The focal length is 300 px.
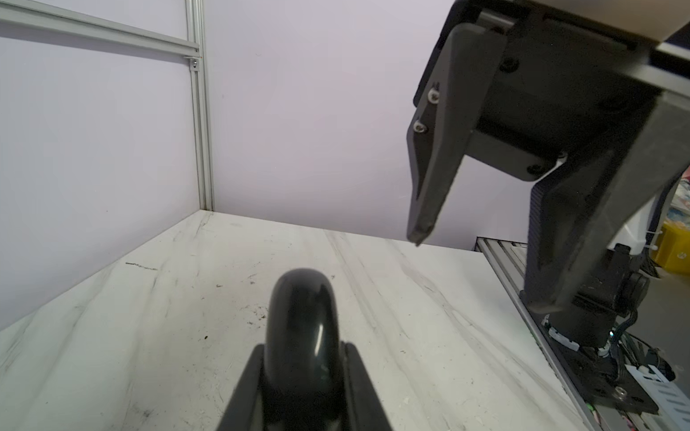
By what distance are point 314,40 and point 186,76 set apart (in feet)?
1.085

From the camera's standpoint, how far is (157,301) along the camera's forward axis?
44.6 cm

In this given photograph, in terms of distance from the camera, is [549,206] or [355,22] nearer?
[549,206]

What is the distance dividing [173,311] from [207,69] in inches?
22.75

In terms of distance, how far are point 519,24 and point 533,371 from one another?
0.426m

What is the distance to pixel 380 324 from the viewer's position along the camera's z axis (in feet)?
1.538

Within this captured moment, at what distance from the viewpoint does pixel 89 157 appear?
0.465 meters

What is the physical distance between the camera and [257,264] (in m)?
0.573

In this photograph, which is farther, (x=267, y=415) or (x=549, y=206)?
(x=549, y=206)

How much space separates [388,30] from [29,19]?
0.617 metres

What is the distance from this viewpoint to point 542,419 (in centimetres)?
36.8

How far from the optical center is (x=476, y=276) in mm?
623

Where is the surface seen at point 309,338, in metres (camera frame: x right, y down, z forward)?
(-0.010, 0.030, 0.081)

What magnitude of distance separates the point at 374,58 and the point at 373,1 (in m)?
0.108

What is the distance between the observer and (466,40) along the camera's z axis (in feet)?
0.409

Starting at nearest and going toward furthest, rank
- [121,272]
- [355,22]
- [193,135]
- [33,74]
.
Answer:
[33,74] → [121,272] → [355,22] → [193,135]

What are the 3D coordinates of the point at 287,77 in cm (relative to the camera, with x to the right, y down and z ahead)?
(-14.4, -31.9, 70.5)

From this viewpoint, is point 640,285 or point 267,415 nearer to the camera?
point 267,415

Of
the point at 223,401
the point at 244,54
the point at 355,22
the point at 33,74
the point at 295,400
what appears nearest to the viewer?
the point at 295,400

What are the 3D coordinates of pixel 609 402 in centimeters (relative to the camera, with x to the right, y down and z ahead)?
(29.5, 19.7, 39.9)

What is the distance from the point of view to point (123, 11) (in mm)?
482

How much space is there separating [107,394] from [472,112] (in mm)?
424

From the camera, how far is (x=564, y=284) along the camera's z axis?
0.382ft
